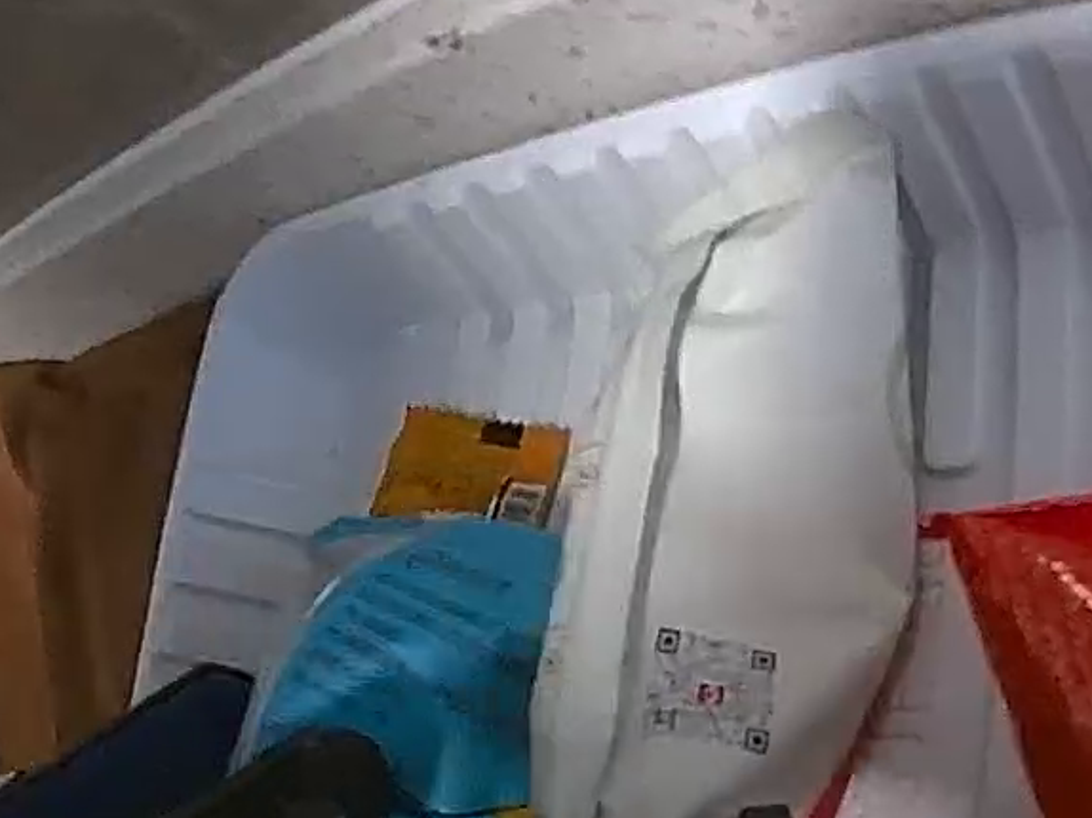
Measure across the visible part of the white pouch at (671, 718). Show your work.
Physical size ≈ 4.3 cm
Endpoints: (533, 703), (854, 738)
Apparent size = sqrt((854 - 533)^2 + (738 - 703)^2) = 323 px
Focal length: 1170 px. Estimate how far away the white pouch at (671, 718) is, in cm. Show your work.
Depth = focal length * physical size / apparent size = 1170 * 4.3 / 323 = 15.6 cm
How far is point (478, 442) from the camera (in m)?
0.223
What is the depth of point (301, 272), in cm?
24.3
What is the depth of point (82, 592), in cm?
32.2
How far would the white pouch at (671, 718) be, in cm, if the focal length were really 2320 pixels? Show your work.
Depth = focal length * physical size / apparent size = 2320 * 4.3 / 323 = 30.9 cm
